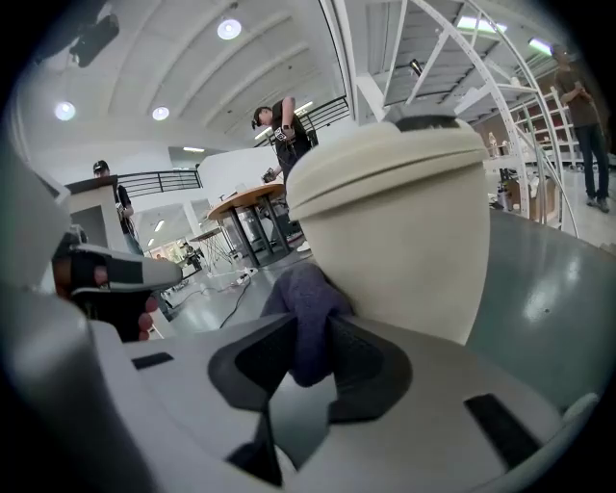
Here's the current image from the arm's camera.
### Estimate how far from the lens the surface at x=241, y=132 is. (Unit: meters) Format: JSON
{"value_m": 6.20}

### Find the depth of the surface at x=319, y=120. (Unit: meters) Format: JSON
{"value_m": 4.33}

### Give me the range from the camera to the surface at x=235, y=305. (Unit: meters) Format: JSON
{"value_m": 0.84}

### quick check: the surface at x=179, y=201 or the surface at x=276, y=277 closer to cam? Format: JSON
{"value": "surface at x=276, y=277"}

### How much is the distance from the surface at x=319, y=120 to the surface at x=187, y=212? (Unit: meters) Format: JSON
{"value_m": 5.64}

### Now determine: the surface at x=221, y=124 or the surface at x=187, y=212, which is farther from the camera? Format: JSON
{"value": "surface at x=221, y=124"}

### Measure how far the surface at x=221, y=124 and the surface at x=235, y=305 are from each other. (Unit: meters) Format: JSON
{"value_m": 8.04}

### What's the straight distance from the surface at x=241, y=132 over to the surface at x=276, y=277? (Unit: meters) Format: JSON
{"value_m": 8.60}

